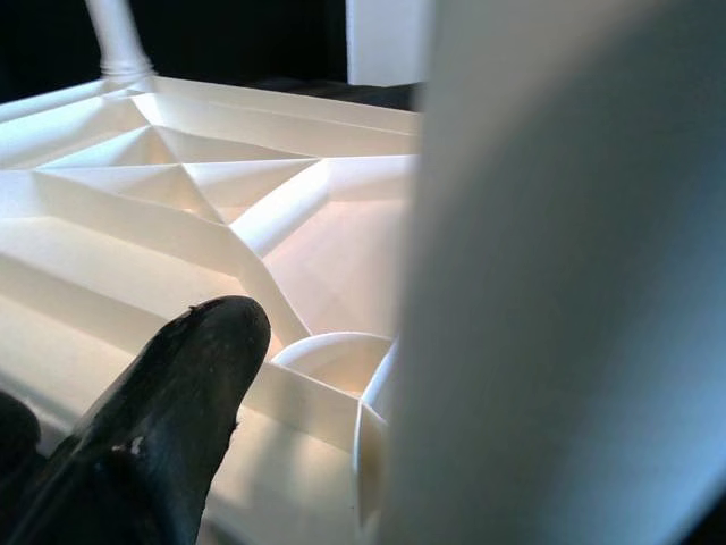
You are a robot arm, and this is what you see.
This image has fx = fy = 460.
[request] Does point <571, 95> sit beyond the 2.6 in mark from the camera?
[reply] Yes.
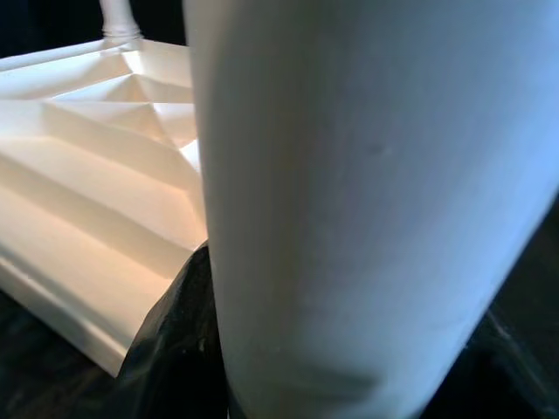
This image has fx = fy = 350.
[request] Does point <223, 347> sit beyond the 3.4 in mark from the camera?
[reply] No.
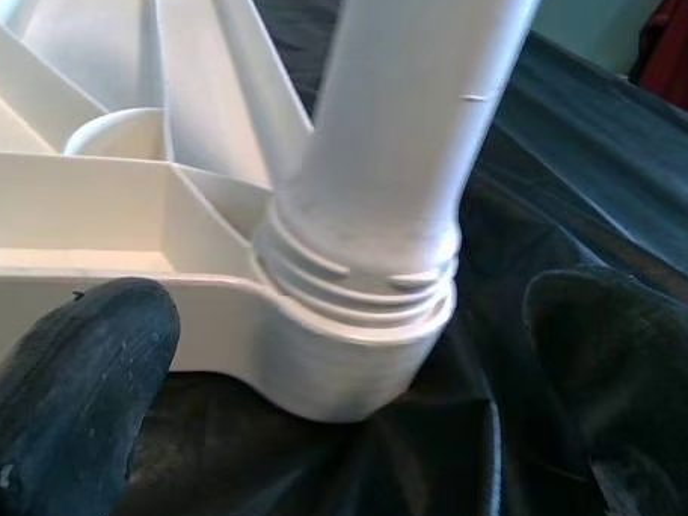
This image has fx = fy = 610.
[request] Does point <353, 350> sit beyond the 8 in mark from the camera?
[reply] No.
